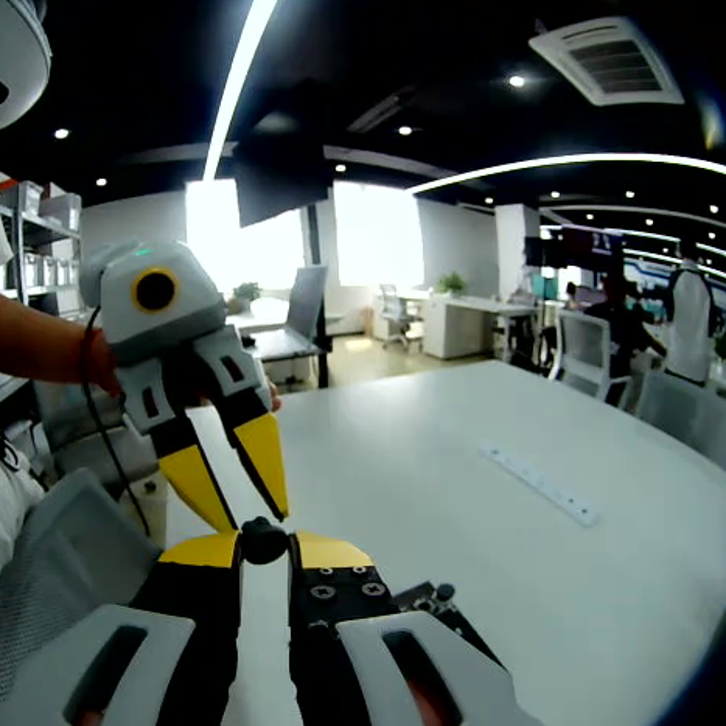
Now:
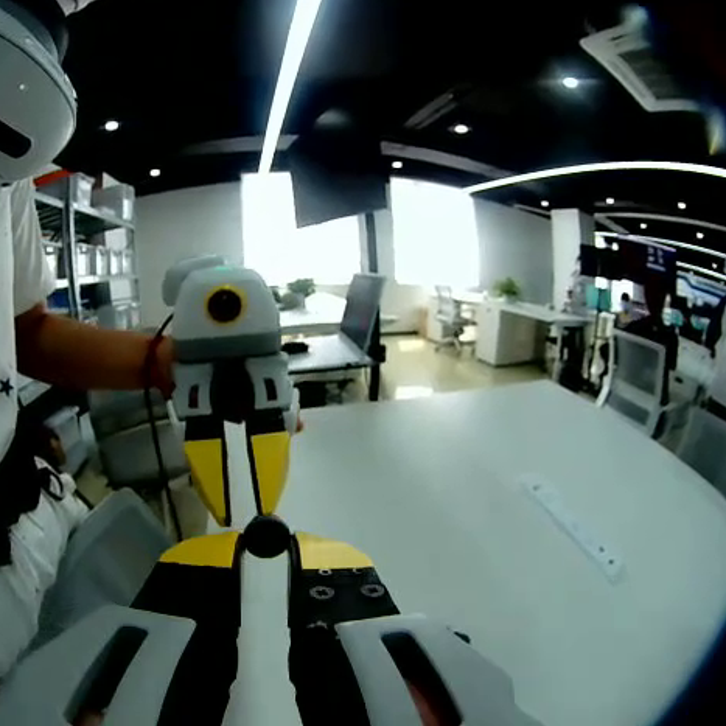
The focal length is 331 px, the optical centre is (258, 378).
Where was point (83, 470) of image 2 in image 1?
hidden
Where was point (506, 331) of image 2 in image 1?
[452, 325]
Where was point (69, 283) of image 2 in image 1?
[17, 294]
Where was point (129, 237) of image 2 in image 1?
[76, 247]
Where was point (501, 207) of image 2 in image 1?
[445, 206]
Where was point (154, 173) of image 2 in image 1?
[101, 182]
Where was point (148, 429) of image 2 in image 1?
[100, 438]
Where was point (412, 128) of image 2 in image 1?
[356, 131]
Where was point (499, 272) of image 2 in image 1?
[444, 269]
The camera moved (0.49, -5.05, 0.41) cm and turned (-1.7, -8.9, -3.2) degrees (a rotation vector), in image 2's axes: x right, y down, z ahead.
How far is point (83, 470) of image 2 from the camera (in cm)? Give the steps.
Match in image 1: hidden, so can't triangulate
Depth ~ 188.3 cm
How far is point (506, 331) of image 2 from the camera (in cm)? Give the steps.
Match in image 1: (452, 325)
Lens distortion: too large to triangulate
Depth ~ 306.2 cm
